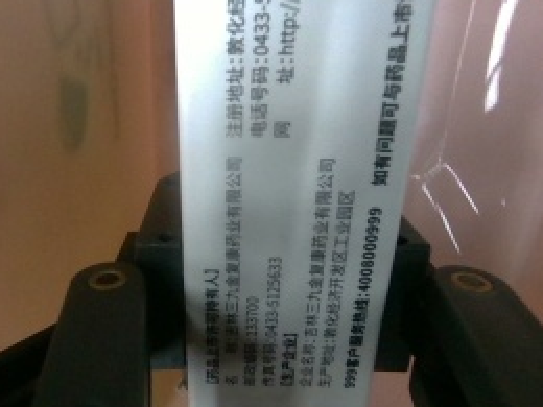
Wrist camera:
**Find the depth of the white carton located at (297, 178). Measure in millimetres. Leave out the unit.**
66

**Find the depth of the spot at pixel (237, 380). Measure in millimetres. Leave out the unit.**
81

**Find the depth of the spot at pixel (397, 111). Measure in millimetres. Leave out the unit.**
63

